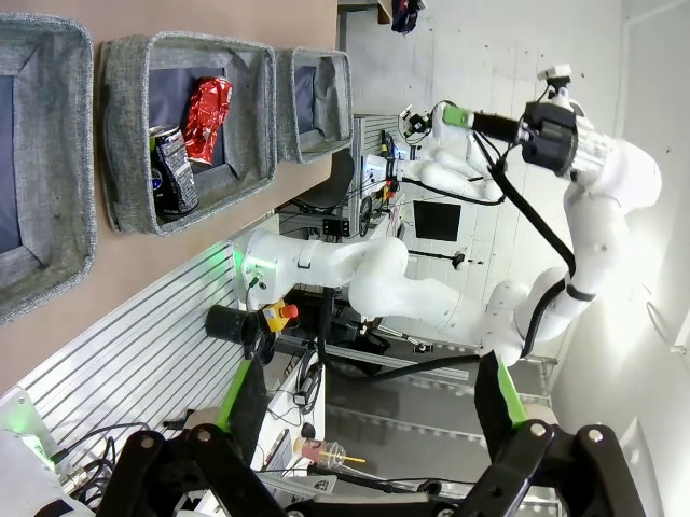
Prompt: In this picture, how far from the camera is the surface at x=447, y=393, in m? Roughly is fine. Leave out the unit.
Response: 3.50

Prompt: In this picture, how far from the camera is the surface at x=126, y=50, in m? Roughly is fine. Leave out the unit.
Response: 0.30

Prompt: In this picture, how far from the camera is the surface at x=185, y=278, in m? Roughly is fine. Leave out the unit.
Response: 0.77

Prompt: In this picture, how far from the camera is the surface at x=598, y=273, in m? Roughly is fine. Leave out the unit.
Response: 0.49

